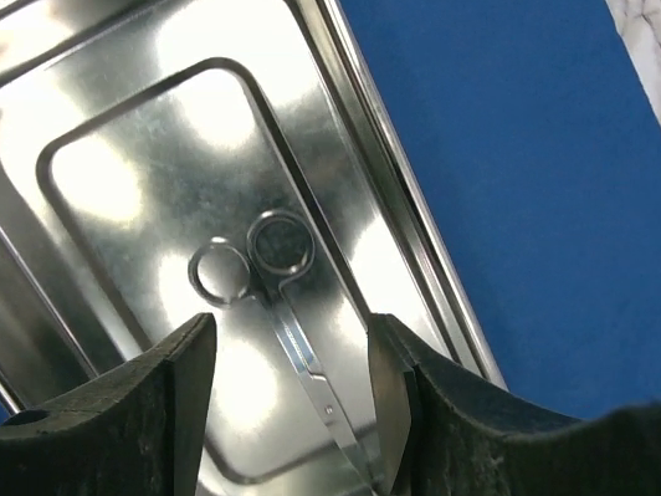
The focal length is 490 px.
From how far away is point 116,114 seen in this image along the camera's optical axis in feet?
0.609

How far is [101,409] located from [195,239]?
0.421 ft

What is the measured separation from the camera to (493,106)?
7.68 inches

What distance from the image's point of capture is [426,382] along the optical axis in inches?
3.53

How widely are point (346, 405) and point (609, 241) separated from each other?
0.134 metres

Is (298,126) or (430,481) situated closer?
(430,481)

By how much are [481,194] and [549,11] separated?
0.072m

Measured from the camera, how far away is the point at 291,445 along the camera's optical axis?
223mm

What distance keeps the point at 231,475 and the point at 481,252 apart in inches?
5.99

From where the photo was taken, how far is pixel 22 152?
0.185m

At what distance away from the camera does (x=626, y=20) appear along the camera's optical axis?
196 mm

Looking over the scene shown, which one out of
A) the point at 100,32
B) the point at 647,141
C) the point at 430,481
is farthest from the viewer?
the point at 647,141

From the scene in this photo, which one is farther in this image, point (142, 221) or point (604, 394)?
point (604, 394)

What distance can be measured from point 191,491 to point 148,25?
15.8cm

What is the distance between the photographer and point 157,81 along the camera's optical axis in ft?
0.604

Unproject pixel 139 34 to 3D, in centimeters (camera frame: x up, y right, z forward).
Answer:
(7.9, -7.1, 17.9)

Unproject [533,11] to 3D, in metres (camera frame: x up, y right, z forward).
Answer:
(0.089, 0.077, 0.188)

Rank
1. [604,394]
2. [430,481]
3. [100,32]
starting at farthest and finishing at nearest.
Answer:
[604,394], [100,32], [430,481]

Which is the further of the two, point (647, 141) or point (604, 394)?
point (604, 394)

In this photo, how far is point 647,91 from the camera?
0.203 metres

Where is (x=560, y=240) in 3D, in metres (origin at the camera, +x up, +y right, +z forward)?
(0.003, 0.097, 0.208)

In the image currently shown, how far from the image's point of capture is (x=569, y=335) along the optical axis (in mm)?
217

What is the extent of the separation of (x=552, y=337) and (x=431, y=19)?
142 millimetres
